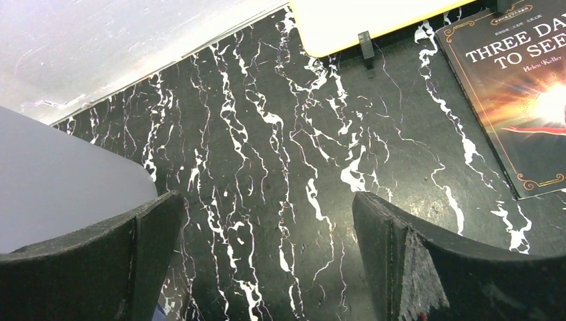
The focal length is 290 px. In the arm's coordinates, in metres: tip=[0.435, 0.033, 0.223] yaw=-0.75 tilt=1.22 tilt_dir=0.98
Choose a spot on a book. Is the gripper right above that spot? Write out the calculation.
Book: pixel (504, 48)
Going straight down, the gripper lands at: (342, 228)
Offset right in the picture: about 0.192 m
Offset up in the picture: about 0.181 m
Picture right, in the arm's axes = (cos(yaw), sin(yaw)) = (cos(-0.75), sin(-0.75)) = (0.732, -0.682)
Picture up, in the arm's axes = (-sin(yaw), cos(yaw)) = (0.682, 0.732)
Move = offset right * picture right + offset up * picture up = 0.192 * (0.732, -0.682) + 0.181 * (0.682, 0.732) = (0.264, 0.002) m
New position = tip + move = (0.435, 0.033) + (0.264, 0.002) = (0.699, 0.035) m
Length of the move = sqrt(0.264^2 + 0.002^2) = 0.264 m
Lined up (within 0.02 m)? 0.264 >= 0.02, so no
